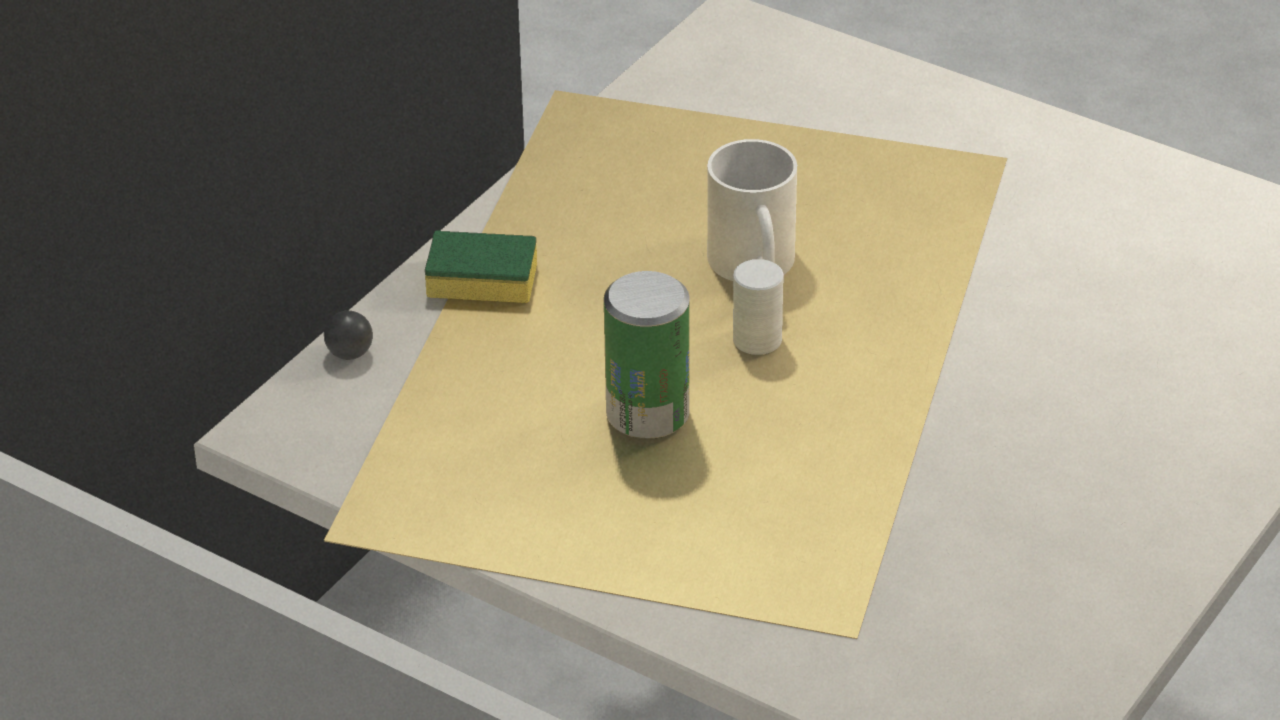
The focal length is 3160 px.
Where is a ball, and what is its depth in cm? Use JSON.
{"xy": [348, 335], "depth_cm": 252.6}
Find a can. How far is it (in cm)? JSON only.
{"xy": [647, 354], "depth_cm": 241.2}
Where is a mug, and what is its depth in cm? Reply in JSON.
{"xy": [751, 205], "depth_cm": 256.9}
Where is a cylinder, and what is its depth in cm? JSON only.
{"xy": [757, 306], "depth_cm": 251.6}
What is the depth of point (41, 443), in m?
2.72
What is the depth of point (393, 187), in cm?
306.7
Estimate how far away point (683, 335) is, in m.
2.42
